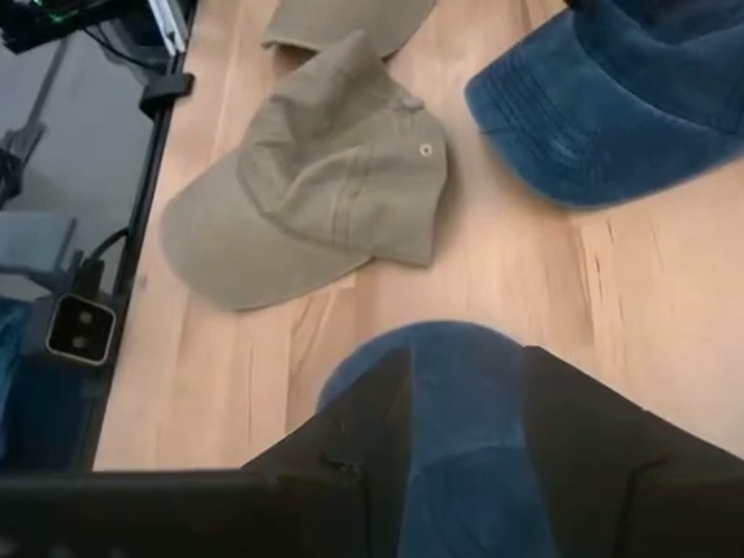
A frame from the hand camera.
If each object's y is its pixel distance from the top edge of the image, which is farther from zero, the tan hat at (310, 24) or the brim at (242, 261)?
the brim
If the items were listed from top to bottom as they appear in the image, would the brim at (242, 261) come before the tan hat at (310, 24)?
no
